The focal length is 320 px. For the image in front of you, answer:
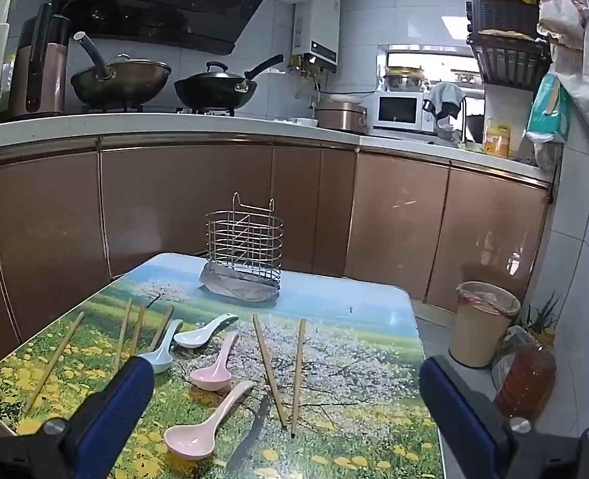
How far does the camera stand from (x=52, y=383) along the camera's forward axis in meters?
0.298

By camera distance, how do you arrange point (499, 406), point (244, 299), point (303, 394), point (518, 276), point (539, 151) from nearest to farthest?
point (303, 394) → point (244, 299) → point (499, 406) → point (539, 151) → point (518, 276)

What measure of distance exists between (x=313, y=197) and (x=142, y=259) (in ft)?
2.394

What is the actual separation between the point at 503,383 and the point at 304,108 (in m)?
1.870

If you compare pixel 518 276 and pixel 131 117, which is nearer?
pixel 131 117

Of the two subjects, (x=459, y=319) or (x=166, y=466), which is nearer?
(x=166, y=466)

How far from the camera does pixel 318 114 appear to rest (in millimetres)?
1876

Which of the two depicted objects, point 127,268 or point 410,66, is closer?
point 127,268

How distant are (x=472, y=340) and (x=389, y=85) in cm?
159.1

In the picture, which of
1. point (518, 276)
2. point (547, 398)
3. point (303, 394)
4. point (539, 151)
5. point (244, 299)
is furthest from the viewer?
point (518, 276)

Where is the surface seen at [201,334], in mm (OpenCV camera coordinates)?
(-136, 138, 440)

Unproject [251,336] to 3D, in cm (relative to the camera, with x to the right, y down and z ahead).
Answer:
(-6.6, 14.7, 47.2)

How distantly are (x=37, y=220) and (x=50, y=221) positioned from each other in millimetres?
30

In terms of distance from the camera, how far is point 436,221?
1314 millimetres

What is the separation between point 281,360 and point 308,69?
1.899 metres

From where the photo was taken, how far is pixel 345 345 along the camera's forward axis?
464 millimetres

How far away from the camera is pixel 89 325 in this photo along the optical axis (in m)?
0.437

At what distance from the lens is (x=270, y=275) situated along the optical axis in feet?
2.102

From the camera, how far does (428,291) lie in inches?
54.70

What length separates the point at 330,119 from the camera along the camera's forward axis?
5.969ft

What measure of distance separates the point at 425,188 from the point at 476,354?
734 millimetres

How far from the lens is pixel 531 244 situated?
1057 mm

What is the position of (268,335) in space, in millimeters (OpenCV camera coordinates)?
(-41, 147, 479)
